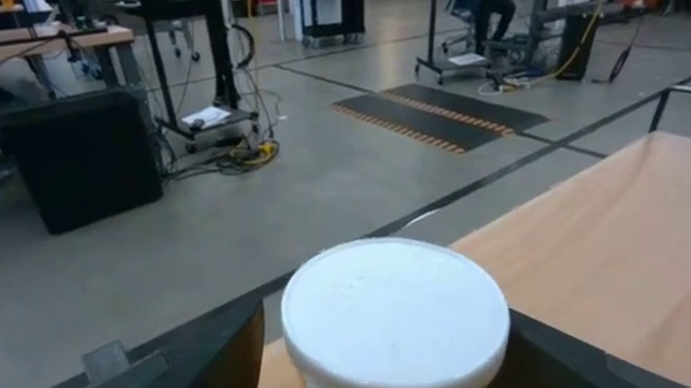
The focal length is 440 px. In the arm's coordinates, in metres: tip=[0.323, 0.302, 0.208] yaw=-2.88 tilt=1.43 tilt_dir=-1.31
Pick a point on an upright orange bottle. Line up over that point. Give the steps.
Upright orange bottle: pixel (393, 364)
Going straight down, the gripper lands at: (369, 316)
Gap right in the image ≈ 0.002 m
Gap up in the image ≈ -0.028 m
Image right, in the arm's axes = (cos(yaw), sin(yaw)) = (cos(-2.88), sin(-2.88)) = (-0.966, -0.259)
Image up, in the arm's axes = (-sin(yaw), cos(yaw)) = (0.259, -0.966)
Move = gap right × image right + gap up × image up = 0.002 × (-0.966, -0.259) + (-0.028) × (0.259, -0.966) = (-0.009, 0.027) m
Target = tip + move = (0.323, 0.302) + (-0.009, 0.027) = (0.314, 0.329) m
Distance to move = √((-0.009)² + 0.027²) = 0.028 m
Already lined up (within 0.02 m)? 0.028 ≥ 0.02, so no
